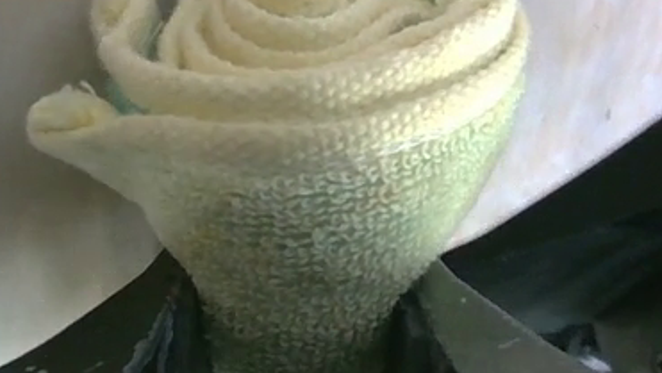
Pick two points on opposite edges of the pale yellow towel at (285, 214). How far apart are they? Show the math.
True size: about 5.9 cm
Edges: (27, 123), (427, 265)
Size in pixels = sqrt((427 - 27)^2 + (265 - 123)^2) = 424 px
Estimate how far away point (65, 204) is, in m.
0.134
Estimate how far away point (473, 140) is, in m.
0.095
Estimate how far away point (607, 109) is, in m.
0.385
